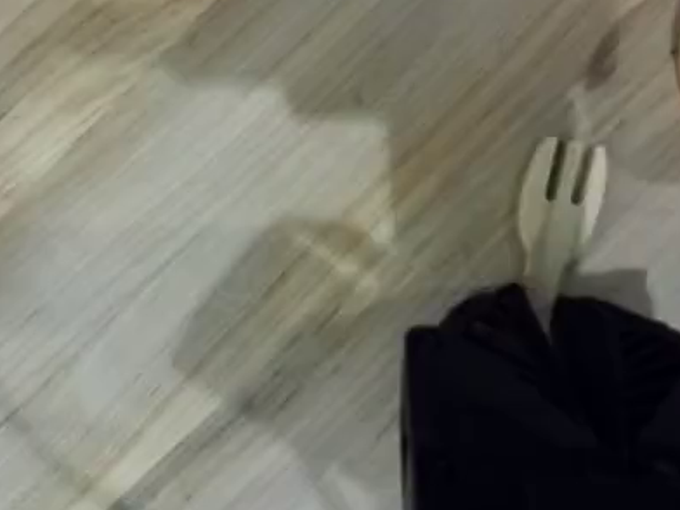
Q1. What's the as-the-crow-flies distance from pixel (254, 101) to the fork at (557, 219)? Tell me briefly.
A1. 4.1in or so.

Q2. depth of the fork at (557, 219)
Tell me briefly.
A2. Around 8.1in.

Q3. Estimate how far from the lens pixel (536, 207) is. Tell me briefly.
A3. Its depth is about 8.1in.

